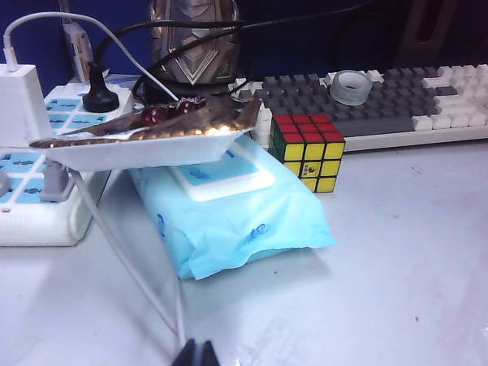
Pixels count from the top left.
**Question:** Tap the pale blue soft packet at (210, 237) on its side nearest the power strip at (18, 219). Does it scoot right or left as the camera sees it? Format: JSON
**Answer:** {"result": "right"}

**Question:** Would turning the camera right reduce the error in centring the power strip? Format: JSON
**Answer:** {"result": "no"}

